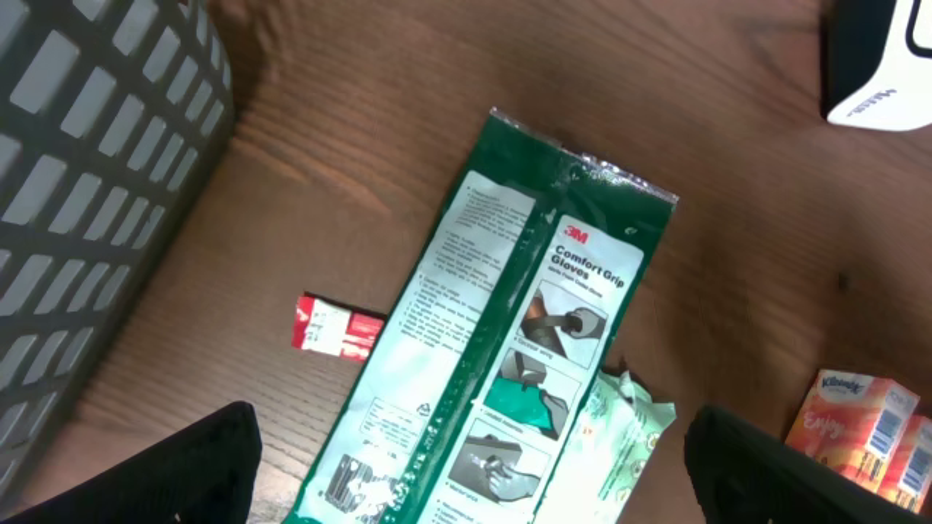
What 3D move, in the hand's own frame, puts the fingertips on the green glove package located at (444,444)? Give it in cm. 1.4 cm left, 15.1 cm down, 13.6 cm forward
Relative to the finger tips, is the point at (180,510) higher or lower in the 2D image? lower
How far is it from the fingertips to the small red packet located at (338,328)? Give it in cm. about 22.5 cm
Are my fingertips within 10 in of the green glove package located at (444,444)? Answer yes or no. yes
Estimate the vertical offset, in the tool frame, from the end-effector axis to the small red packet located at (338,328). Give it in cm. 9.9 cm down
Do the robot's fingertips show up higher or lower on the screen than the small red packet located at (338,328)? lower
